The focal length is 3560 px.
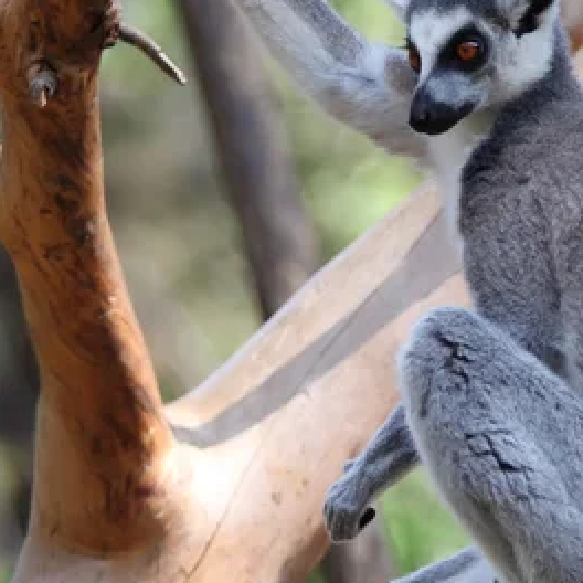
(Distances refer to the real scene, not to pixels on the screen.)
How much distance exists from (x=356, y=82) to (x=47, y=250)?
97 centimetres

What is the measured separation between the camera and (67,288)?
7.37 metres

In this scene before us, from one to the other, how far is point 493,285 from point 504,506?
2.69 ft

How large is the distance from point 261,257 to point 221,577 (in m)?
4.36

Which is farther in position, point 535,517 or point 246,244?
point 246,244

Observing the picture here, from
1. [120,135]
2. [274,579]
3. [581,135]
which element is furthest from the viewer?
[120,135]

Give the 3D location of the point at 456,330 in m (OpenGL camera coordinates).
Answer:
(0.30, -0.07, -6.38)

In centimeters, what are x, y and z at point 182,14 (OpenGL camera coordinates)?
(-41, 105, -1355)

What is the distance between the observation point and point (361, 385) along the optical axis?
8.94 metres

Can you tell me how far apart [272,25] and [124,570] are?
140 centimetres

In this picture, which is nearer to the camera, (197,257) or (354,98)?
(354,98)

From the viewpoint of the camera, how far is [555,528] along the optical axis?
6134 mm

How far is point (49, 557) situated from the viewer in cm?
843

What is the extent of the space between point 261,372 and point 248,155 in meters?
3.90

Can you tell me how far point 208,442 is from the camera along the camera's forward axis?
877 cm

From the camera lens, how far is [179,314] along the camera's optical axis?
845 inches

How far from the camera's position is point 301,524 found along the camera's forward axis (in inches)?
341

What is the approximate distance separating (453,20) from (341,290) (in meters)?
2.03

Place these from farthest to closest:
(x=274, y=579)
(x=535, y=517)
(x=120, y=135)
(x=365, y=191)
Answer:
1. (x=120, y=135)
2. (x=365, y=191)
3. (x=274, y=579)
4. (x=535, y=517)

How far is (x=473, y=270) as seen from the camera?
6.96 metres

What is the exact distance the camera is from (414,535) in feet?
40.3

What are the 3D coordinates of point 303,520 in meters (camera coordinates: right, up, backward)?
(0.03, -0.56, -8.66)

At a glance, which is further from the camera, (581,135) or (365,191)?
(365,191)
